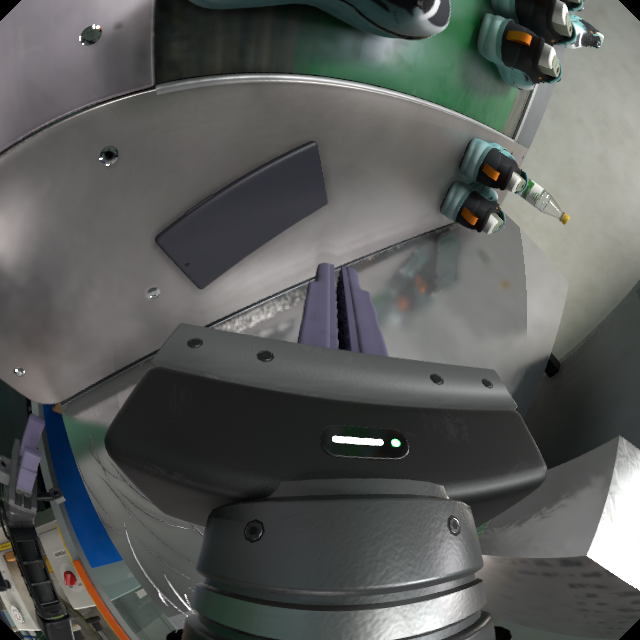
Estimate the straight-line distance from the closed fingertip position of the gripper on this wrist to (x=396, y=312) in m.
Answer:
0.190

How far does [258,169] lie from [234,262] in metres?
0.087

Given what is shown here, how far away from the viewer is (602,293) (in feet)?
5.682

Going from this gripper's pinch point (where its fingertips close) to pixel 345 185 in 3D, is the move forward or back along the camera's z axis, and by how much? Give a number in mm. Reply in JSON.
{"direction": "forward", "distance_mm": 69}

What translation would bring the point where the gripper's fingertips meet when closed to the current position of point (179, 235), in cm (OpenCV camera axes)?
(-11.5, -3.5, -1.3)

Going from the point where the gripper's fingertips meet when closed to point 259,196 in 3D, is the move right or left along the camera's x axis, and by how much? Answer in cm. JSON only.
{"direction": "left", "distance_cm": 5.9}

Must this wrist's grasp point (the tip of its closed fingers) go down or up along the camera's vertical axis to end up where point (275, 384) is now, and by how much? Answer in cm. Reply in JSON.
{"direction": "down", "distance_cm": 4.3}

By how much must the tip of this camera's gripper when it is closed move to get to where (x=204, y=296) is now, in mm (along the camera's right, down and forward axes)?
(-124, 4, 60)

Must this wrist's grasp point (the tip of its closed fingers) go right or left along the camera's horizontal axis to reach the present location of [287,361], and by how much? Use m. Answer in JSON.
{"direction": "left", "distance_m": 0.019}

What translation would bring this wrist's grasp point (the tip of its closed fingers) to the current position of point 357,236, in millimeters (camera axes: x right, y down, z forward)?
(39, -83, 152)

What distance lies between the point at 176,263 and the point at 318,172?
0.143 metres

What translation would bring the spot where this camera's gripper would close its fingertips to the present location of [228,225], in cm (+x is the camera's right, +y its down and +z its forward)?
(-8.4, -4.8, 1.0)

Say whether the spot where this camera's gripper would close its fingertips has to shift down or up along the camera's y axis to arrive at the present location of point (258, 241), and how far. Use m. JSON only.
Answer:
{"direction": "up", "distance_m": 0.043}

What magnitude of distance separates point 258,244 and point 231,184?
6.7 cm

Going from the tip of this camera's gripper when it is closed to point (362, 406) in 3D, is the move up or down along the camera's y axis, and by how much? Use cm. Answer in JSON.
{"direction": "down", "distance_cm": 4.8}

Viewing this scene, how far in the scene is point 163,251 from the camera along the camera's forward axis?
173 millimetres

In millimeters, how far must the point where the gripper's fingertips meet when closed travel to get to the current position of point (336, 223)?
136

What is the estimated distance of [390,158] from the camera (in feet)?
0.845

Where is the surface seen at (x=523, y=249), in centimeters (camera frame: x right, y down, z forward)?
(58.6, -20.3, 58.4)

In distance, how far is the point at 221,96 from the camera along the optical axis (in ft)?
0.389
